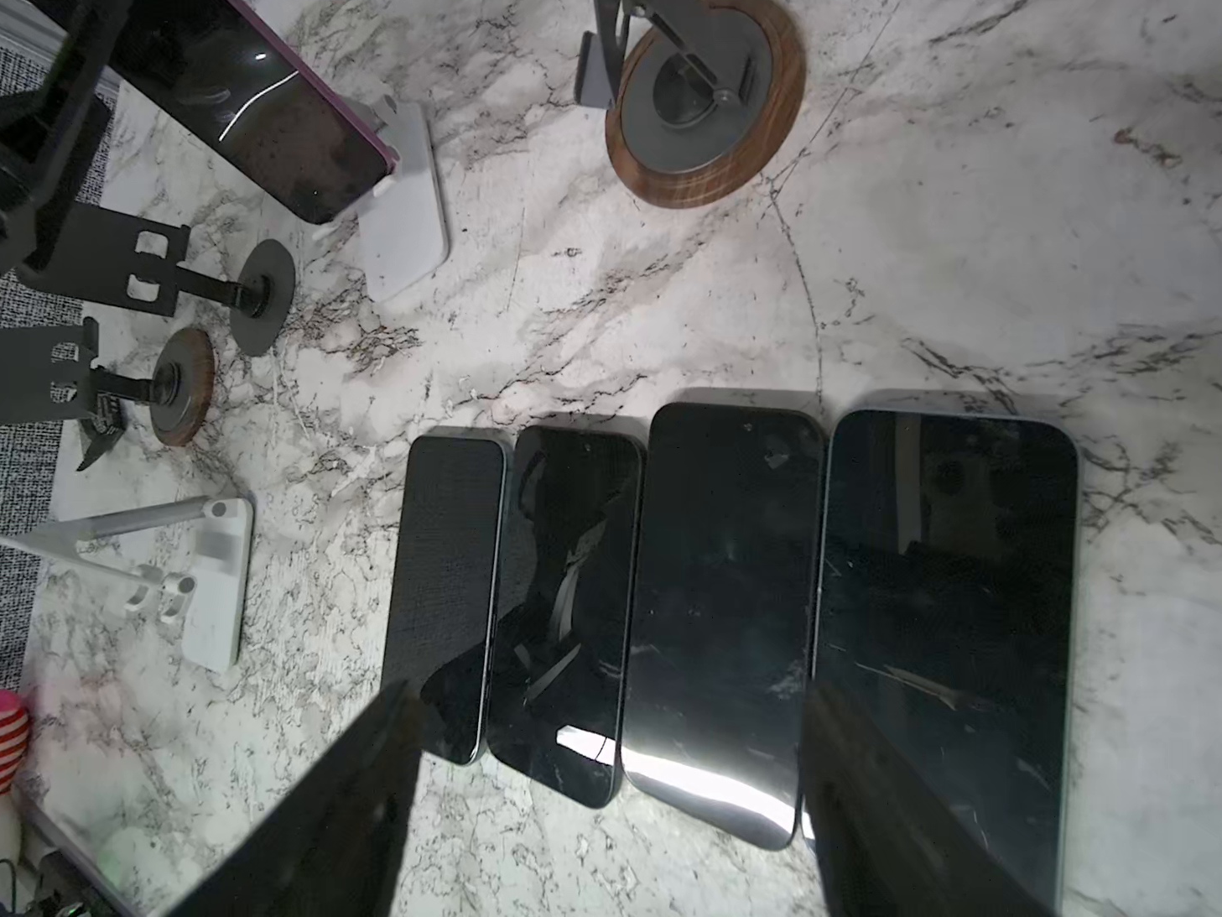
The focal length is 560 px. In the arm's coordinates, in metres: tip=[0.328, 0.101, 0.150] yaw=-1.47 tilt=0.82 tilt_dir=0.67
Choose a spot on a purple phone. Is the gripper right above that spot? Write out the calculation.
Purple phone: pixel (200, 51)
Spot straight below the gripper: (776, 605)
Offset right in the image ≈ -0.222 m
Offset up in the image ≈ 0.229 m
Image right, in the arm's axes = (cos(yaw), sin(yaw)) = (cos(-1.47), sin(-1.47)) = (0.101, -0.995)
Image up, in the arm's axes = (-sin(yaw), cos(yaw)) = (0.995, 0.101)
Move = offset right × image right + offset up × image up = -0.222 × (0.101, -0.995) + 0.229 × (0.995, 0.101) = (0.205, 0.244) m
Target = tip + move = (0.328, 0.101) + (0.205, 0.244) = (0.533, 0.345) m
Length of the move = √(0.205² + 0.244²) = 0.319 m
Lined up (within 0.02 m)? 0.319 ≥ 0.02, so no
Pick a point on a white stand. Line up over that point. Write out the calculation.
White stand: pixel (188, 600)
Spot straight below the gripper: (776, 605)
Offset right in the image ≈ -0.365 m
Offset up in the image ≈ -0.018 m
Image right, in the arm's axes = (cos(yaw), sin(yaw)) = (cos(-1.47), sin(-1.47)) = (0.101, -0.995)
Image up, in the arm's axes = (-sin(yaw), cos(yaw)) = (0.995, 0.101)
Move = offset right × image right + offset up × image up = -0.365 × (0.101, -0.995) + (-0.018) × (0.995, 0.101) = (-0.055, 0.361) m
Target = tip + move = (0.328, 0.101) + (-0.055, 0.361) = (0.273, 0.462) m
Length of the move = √((-0.055)² + 0.361²) = 0.365 m
Lined up before the move (within 0.02 m)? 0.365 ≥ 0.02, so no
